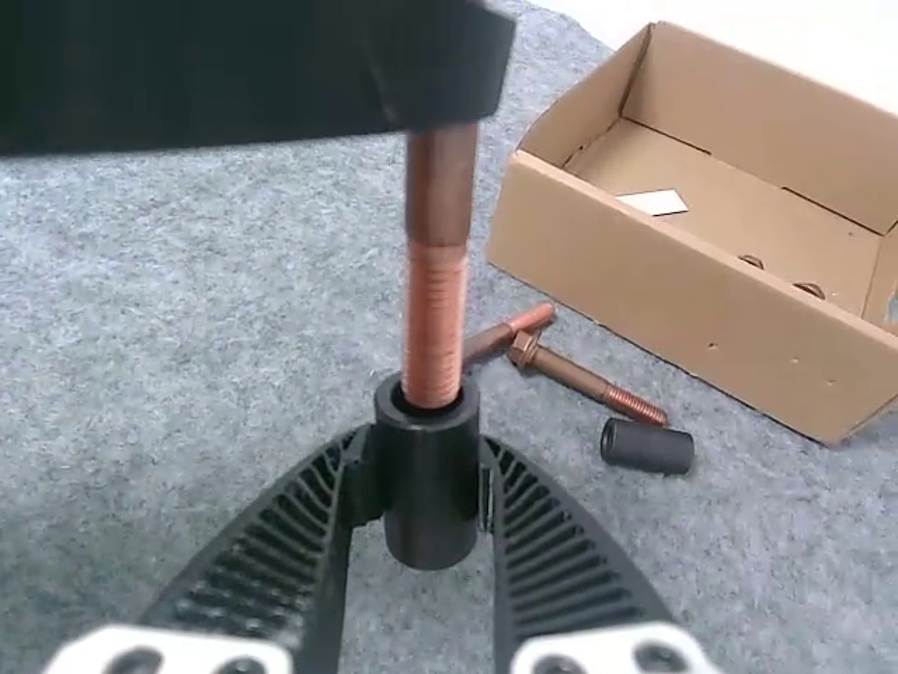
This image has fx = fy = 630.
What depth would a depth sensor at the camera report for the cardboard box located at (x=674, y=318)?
290 mm

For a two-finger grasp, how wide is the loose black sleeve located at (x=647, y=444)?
20 mm

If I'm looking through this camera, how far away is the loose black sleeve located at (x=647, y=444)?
261 mm

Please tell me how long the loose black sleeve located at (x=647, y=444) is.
38 mm

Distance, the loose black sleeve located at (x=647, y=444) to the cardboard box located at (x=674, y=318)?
64 mm

